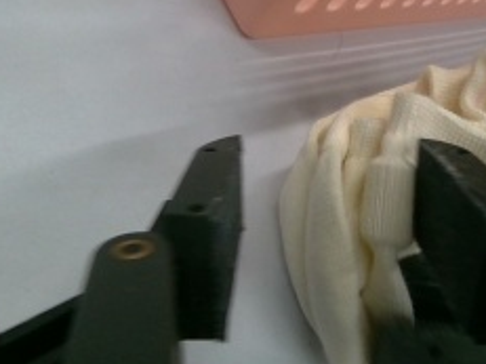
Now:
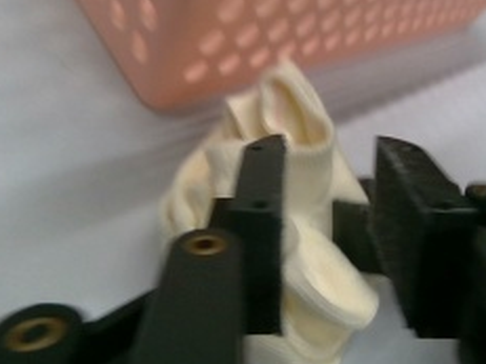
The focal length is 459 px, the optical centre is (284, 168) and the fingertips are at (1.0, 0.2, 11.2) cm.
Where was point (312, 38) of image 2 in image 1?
out of view
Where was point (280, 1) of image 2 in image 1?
out of view
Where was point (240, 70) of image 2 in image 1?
[344, 12]
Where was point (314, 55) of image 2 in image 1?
[409, 10]
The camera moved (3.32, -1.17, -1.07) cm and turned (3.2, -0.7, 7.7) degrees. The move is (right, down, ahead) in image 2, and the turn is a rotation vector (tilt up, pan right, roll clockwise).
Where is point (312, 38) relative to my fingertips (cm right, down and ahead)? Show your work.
Match in image 1: out of view, so can't triangulate
Depth ≈ 19.2 cm
Right of the camera = (x − centre x) × depth ÷ focal length = (312 − 284) × 19.2 ÷ 459 = 1.2 cm
Down from the camera = (y − centre y) × depth ÷ focal length = (38 − 168) × 19.2 ÷ 459 = -5.4 cm
Offset = (right, down, depth) − fingertips = (1.2, -5.4, 19.2) − (1.0, 0.2, 11.2) = (0.2, -5.6, 8.0) cm
Between the fingers? no
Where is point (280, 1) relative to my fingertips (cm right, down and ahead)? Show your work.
Match in image 1: out of view, so can't triangulate
Depth ≈ 14.8 cm
Right of the camera = (x − centre x) × depth ÷ focal length = (280 − 284) × 14.8 ÷ 459 = -0.1 cm
Down from the camera = (y − centre y) × depth ÷ focal length = (1 − 168) × 14.8 ÷ 459 = -5.4 cm
Offset = (right, down, depth) − fingertips = (-0.1, -5.4, 14.8) − (1.0, 0.2, 11.2) = (-1.1, -5.6, 3.6) cm
Between the fingers? no
